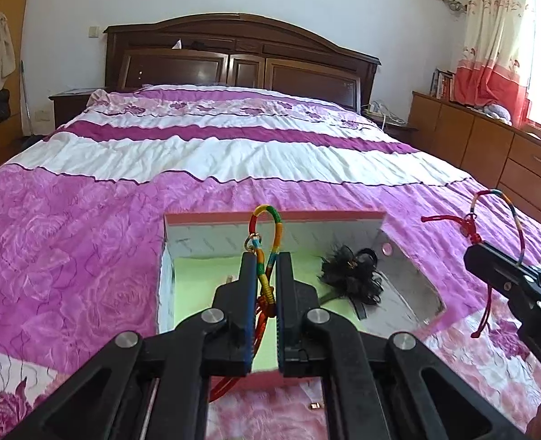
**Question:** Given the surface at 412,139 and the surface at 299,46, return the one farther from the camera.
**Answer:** The surface at 412,139

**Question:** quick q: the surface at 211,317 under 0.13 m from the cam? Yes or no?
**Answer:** Yes

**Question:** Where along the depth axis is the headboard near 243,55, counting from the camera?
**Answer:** 1.62 m

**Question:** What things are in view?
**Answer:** Bed, open box, braided cord, black bundle, cabinet, curtain, gripper

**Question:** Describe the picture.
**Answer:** A black gripper holds a colourful braided cord with red ends above an open box on a bed with a purple and white cover.

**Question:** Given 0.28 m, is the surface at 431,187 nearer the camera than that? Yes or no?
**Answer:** No

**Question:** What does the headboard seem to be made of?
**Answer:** Dark wood

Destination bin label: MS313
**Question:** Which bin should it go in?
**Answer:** MS313

